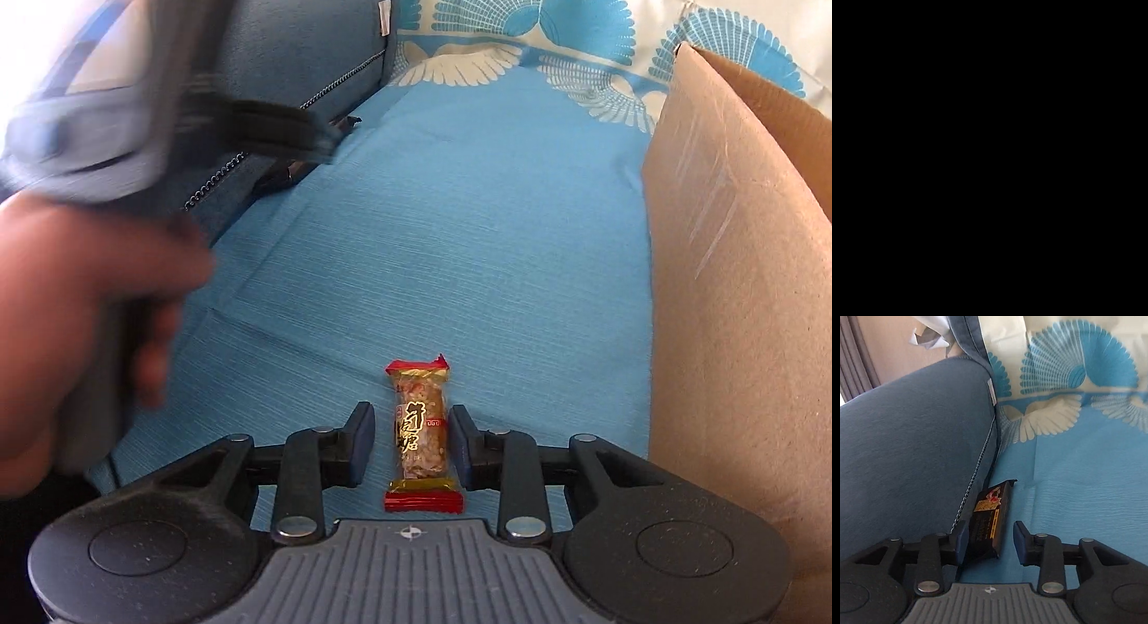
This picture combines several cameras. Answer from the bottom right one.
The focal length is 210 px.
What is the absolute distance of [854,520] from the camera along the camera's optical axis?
91 millimetres

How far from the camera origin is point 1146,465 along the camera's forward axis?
22.8cm

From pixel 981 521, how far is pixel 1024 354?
1.106 ft

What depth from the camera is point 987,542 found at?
0.624ft

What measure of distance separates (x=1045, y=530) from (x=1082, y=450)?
0.145 m

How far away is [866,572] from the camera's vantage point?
0.057 meters

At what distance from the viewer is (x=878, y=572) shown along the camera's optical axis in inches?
2.36

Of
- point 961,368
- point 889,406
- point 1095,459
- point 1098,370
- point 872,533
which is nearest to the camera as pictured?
point 872,533

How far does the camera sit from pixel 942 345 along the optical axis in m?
0.479

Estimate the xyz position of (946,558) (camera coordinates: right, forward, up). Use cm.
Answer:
(-2.3, 9.6, -4.4)

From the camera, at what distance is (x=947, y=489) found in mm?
186

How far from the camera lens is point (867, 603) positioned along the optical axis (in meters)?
0.042

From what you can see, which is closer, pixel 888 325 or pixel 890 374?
pixel 888 325

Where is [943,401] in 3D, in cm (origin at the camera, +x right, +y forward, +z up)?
(-5.5, 21.8, 7.5)

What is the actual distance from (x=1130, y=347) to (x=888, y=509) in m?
0.513

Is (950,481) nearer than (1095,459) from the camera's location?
Yes

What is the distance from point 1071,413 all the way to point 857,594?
1.331 ft

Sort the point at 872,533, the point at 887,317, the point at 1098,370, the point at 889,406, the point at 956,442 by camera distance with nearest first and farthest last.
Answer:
the point at 872,533, the point at 889,406, the point at 956,442, the point at 1098,370, the point at 887,317

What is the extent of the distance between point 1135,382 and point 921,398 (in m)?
0.429

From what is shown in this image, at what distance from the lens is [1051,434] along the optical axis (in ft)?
1.094

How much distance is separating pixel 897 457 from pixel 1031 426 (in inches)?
11.15

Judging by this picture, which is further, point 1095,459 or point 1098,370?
point 1098,370

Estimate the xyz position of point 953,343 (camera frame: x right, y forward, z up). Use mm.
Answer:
(-100, 452, 317)
